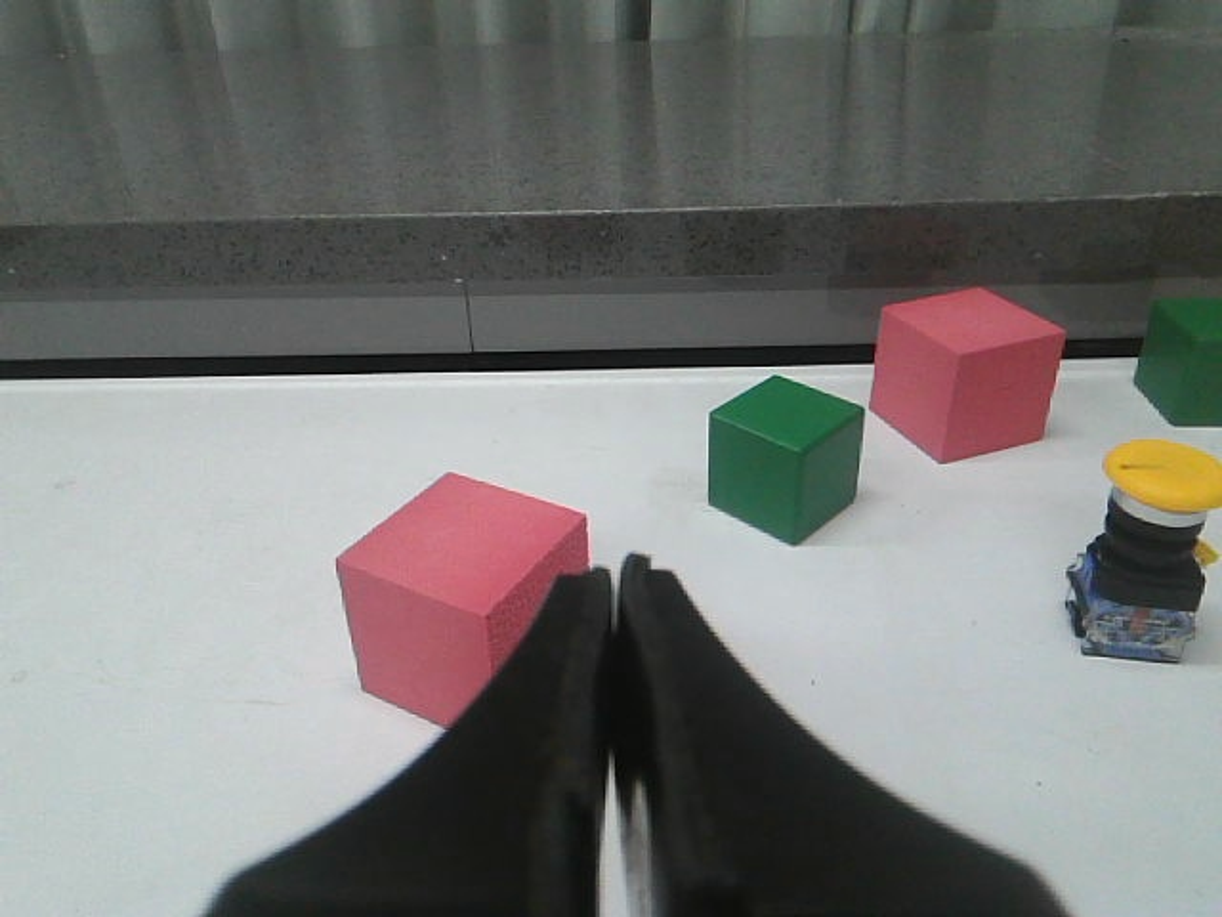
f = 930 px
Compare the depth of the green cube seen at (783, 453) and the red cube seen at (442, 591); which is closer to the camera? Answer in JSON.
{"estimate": "red cube"}
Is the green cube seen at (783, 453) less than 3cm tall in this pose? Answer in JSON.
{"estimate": false}
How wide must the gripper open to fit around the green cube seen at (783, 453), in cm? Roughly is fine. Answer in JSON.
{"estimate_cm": 7}
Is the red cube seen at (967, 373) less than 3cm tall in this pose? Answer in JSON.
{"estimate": false}
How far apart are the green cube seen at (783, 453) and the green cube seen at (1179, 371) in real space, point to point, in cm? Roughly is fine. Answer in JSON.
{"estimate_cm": 23}
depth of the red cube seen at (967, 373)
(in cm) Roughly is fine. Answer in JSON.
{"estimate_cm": 43}
